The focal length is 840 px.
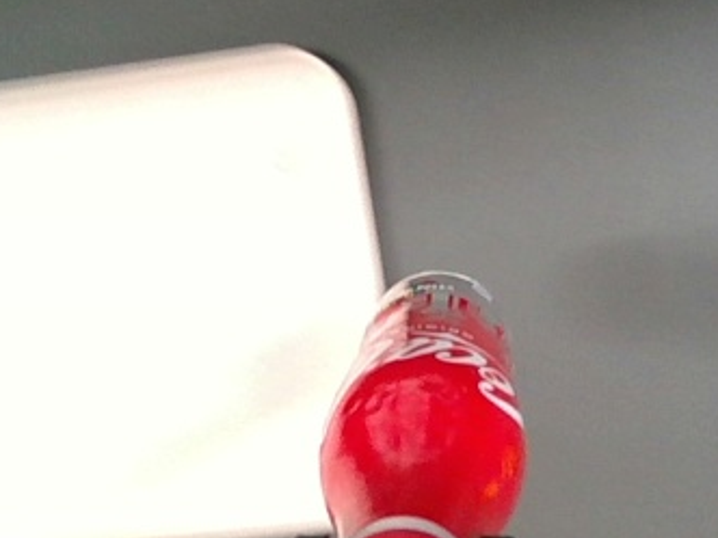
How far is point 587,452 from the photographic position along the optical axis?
46.4cm

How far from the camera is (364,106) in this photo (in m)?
0.442

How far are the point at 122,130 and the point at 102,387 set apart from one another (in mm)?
144

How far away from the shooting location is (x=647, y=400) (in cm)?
45.5

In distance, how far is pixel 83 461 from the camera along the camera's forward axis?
0.494m

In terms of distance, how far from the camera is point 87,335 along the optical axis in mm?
479

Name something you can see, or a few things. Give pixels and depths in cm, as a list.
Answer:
- cream tray (48, 323): 48.1 cm
- bottle (418, 452): 16.9 cm

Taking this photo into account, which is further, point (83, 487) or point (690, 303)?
point (83, 487)

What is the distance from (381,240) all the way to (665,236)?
6.04 inches

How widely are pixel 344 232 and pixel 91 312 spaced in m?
0.149

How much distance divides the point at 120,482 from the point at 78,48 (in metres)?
0.242

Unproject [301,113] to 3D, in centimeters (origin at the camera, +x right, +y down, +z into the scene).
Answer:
(-2.9, -8.1, 44.4)

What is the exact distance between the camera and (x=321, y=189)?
0.450 metres

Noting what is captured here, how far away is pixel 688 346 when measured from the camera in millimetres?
447

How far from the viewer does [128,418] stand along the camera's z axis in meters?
0.486

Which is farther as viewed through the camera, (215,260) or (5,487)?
(5,487)

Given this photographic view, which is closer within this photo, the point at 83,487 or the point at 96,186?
the point at 96,186

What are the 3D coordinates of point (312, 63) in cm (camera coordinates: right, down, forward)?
(-2.3, -10.6, 43.9)
